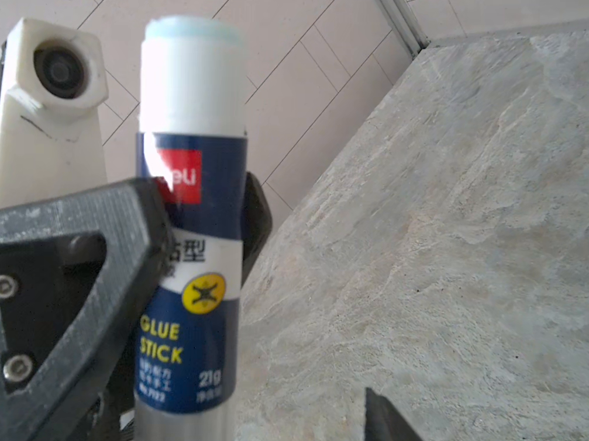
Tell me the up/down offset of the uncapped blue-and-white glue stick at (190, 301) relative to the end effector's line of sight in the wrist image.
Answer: Up: 3.0 centimetres
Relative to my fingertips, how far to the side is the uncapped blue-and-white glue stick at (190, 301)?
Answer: Left: 0.9 centimetres
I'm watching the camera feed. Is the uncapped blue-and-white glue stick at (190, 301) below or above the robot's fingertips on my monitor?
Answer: Above
